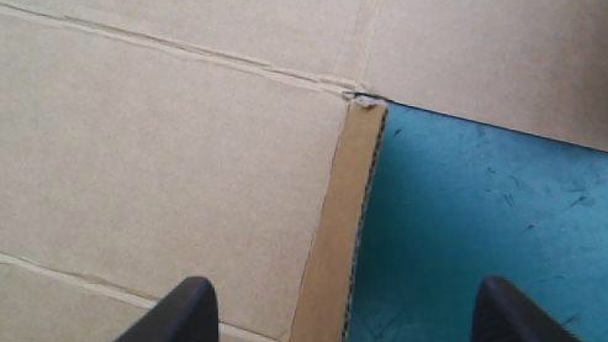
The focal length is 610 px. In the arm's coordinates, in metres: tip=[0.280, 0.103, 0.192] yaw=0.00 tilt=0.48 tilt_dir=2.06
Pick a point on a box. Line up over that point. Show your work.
Box: pixel (172, 72)
Where the gripper would land: (404, 265)
Gap right in the picture ≈ -0.093 m
Gap up in the picture ≈ 0.073 m
Picture right, in the arm's axes = (cos(yaw), sin(yaw)) = (cos(0.00), sin(0.00)) = (1.000, 0.000)
Picture up, in the arm's axes = (-sin(yaw), cos(yaw)) = (0.000, 1.000)
Move = gap right × picture right + gap up × picture up = -0.093 × (1.000, 0.000) + 0.073 × (0.000, 1.000) = (-0.093, 0.073) m
Target = tip + move = (0.280, 0.103) + (-0.093, 0.073) = (0.187, 0.176) m
Length of the move = √((-0.093)² + 0.073²) = 0.118 m
Lined up before the move (within 0.02 m)? 0.118 ≥ 0.02, so no
